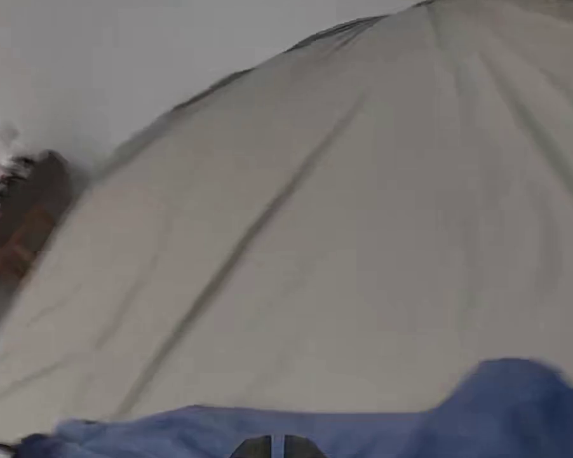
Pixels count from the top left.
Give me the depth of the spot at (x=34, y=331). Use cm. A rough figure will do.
79 centimetres
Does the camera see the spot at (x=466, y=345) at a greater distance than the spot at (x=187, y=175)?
No
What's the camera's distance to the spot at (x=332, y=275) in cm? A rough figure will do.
38 centimetres
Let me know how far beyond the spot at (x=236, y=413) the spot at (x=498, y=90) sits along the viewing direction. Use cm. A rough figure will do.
16 centimetres
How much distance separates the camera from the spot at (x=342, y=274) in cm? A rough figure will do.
37 centimetres
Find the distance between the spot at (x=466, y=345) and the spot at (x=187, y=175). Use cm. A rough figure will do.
73 centimetres
